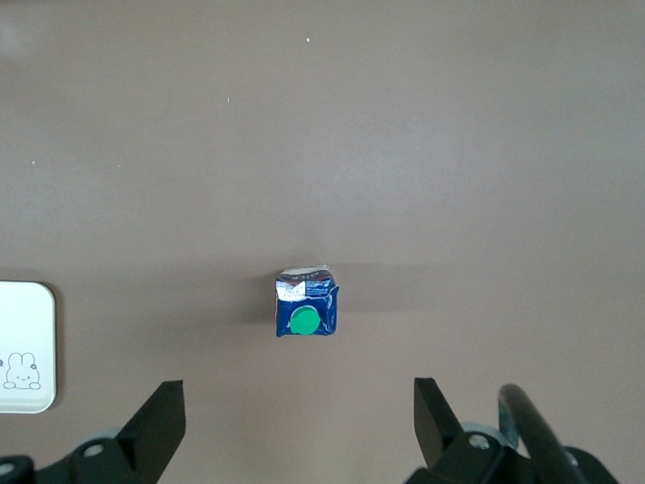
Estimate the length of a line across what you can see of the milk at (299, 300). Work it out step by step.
Real span: about 7.1 cm
Edge pixels: (276, 300), (336, 300)
Span in pixels = 336 - 276 = 60 px
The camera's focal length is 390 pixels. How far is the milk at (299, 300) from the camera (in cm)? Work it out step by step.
Depth = focal length * real span / span in pixels = 390 * 7.1 / 60 = 46.1 cm
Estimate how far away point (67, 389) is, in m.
0.65
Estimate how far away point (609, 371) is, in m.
0.66
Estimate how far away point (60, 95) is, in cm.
60.4
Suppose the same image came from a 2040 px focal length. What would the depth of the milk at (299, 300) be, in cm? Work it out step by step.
Depth = focal length * real span / span in pixels = 2040 * 7.1 / 60 = 241.4 cm
